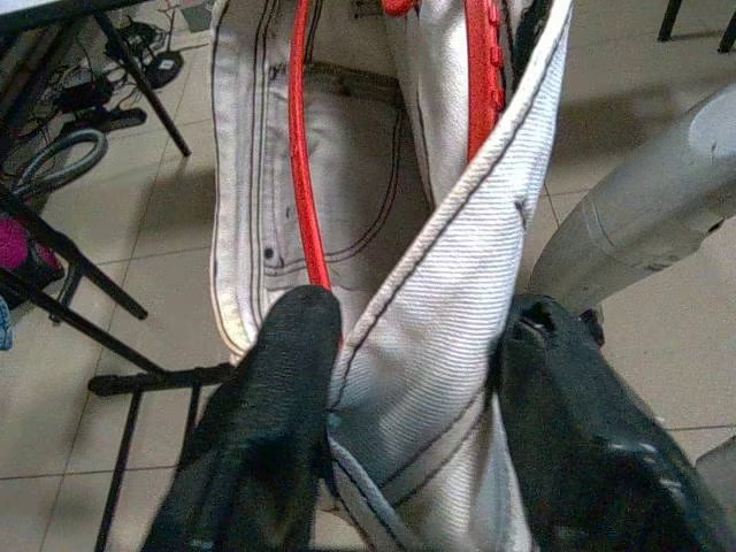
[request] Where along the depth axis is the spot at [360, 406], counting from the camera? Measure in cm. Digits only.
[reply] 8
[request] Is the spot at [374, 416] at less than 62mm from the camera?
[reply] no
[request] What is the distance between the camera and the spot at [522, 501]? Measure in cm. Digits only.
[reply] 7
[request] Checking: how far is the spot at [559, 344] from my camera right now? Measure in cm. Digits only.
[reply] 7
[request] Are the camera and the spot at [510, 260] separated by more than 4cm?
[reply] yes
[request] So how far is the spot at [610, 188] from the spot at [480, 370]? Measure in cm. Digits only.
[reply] 44
